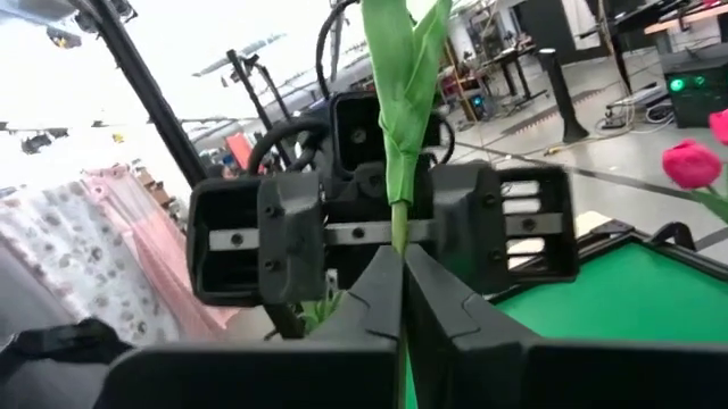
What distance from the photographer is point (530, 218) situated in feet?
0.582

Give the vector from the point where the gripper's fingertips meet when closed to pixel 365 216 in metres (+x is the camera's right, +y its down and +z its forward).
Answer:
(-0.010, -0.012, 0.085)

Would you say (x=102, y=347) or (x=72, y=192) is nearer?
(x=102, y=347)

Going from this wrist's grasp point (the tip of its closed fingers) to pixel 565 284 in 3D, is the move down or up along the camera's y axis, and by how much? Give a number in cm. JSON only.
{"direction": "down", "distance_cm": 15.0}

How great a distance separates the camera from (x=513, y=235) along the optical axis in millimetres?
175

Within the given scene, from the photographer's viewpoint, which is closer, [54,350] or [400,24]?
[400,24]

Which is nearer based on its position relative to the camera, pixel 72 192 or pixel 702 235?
pixel 702 235

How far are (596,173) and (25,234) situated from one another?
4.599 metres

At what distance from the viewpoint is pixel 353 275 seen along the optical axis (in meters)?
0.186

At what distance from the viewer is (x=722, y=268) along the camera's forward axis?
0.606m

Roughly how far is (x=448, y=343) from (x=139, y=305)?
143.50 inches

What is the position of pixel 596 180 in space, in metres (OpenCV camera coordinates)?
(2.123, -0.214, 3.327)

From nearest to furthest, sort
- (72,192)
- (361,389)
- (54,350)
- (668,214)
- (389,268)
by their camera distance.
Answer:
1. (361,389)
2. (389,268)
3. (54,350)
4. (668,214)
5. (72,192)

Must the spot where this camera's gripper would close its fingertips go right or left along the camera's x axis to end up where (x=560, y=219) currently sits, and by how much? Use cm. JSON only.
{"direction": "right", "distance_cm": 8.5}

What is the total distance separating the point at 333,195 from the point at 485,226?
0.078 metres

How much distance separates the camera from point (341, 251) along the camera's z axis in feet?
0.620

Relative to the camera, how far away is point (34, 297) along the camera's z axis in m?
2.307

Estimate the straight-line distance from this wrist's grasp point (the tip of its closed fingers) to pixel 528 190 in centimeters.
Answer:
10.6

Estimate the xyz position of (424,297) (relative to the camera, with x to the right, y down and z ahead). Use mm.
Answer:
(13, 20, 77)

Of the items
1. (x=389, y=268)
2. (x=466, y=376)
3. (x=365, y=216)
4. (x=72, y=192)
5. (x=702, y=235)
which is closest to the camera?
(x=466, y=376)

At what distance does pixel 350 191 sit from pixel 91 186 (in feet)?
12.356

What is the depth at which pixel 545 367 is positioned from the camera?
37 millimetres

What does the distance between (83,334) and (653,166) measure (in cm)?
384.0

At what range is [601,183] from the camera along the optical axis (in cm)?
323.0

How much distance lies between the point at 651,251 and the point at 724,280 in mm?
140

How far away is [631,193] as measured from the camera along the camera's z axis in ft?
9.259

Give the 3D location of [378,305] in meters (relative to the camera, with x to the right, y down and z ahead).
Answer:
(0.003, 0.019, 0.070)
